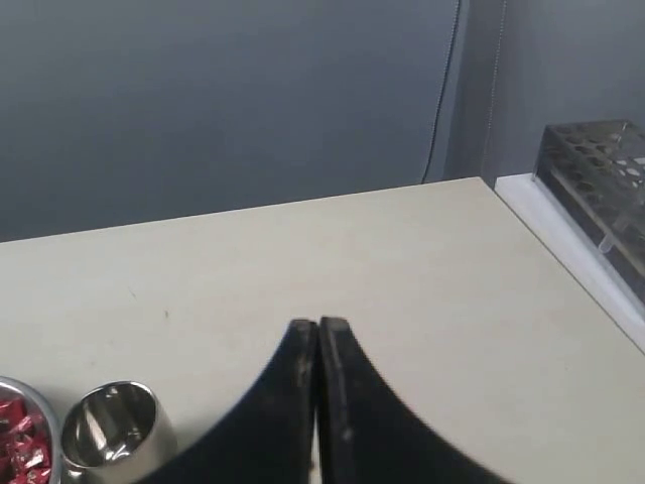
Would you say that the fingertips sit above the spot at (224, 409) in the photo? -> Yes
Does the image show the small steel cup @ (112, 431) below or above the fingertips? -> Below
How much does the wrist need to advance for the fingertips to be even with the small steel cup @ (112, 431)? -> 20.3cm
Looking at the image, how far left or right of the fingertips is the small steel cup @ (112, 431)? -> Left by 15.6cm
